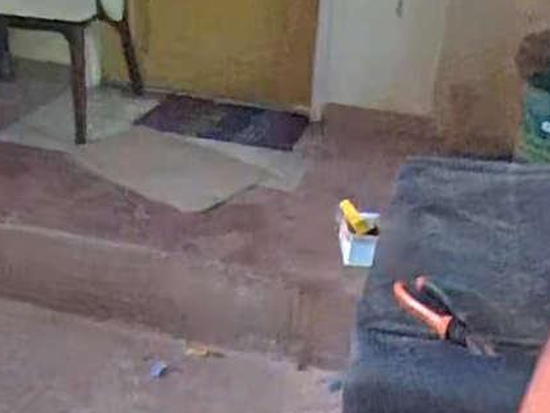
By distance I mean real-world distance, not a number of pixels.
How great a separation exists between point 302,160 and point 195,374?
87.2 cm

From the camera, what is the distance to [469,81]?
269.2cm

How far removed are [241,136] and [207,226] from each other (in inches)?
25.58

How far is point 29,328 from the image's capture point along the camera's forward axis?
2101 mm

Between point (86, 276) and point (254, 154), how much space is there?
68.4cm

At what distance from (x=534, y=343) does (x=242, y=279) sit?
43.81 inches

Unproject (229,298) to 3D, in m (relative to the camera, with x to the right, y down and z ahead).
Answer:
(-0.112, 0.227, 1.916)

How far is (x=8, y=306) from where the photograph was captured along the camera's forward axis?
6.941 feet

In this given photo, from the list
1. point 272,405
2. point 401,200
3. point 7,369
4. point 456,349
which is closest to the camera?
point 456,349

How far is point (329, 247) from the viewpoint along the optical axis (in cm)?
201.0

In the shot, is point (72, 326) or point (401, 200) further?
point (72, 326)

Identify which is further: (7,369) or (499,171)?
(7,369)

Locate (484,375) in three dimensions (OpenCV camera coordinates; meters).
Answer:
(0.242, 0.196, 0.897)

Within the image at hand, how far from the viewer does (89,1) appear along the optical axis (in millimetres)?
2586

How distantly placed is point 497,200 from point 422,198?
0.115 metres

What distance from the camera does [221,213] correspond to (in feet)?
7.072

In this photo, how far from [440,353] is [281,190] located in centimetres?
144.7

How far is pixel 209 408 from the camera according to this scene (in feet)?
6.011

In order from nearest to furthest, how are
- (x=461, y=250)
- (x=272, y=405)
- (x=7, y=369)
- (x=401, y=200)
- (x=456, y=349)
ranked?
(x=456, y=349) → (x=461, y=250) → (x=401, y=200) → (x=272, y=405) → (x=7, y=369)

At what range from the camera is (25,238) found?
2187 mm

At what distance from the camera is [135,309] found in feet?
7.058

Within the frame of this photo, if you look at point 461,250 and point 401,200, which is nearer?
point 461,250

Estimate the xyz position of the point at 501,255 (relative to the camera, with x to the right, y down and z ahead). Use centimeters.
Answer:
(31.2, 6.8, 106.8)
